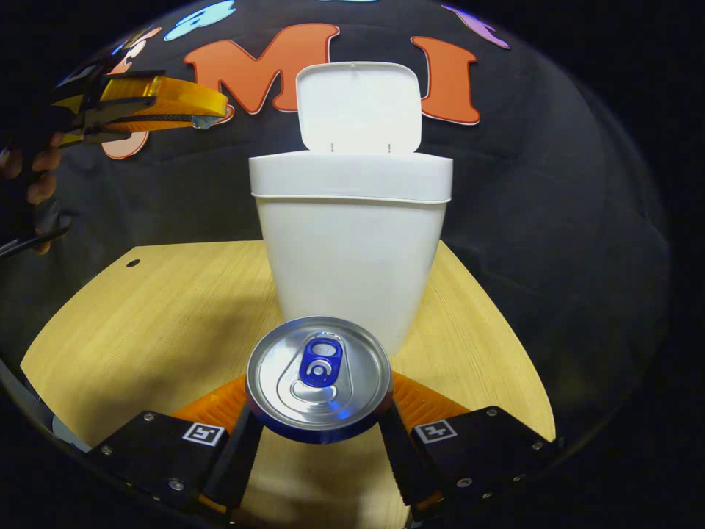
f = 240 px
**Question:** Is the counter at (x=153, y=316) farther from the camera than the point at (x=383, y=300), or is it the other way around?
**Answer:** the counter at (x=153, y=316)

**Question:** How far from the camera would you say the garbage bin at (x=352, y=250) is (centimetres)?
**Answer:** around 20.8 centimetres

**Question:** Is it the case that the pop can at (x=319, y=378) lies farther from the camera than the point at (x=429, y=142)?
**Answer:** no

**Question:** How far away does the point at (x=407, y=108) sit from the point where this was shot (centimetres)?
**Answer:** around 26.7 centimetres

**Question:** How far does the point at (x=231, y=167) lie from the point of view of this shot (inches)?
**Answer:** around 17.7 inches

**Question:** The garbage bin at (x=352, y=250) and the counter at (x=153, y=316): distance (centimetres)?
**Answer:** around 38.8 centimetres

